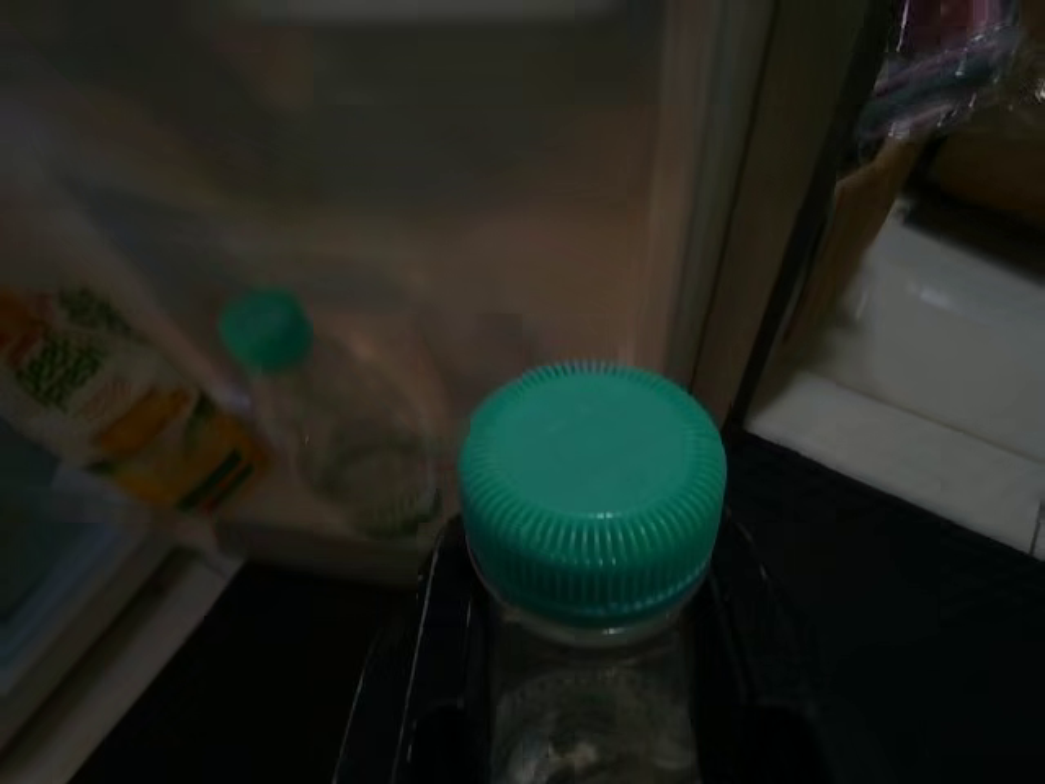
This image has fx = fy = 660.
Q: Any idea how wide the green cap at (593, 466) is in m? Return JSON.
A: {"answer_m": 0.028}
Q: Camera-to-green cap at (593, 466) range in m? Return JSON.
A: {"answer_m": 0.070}
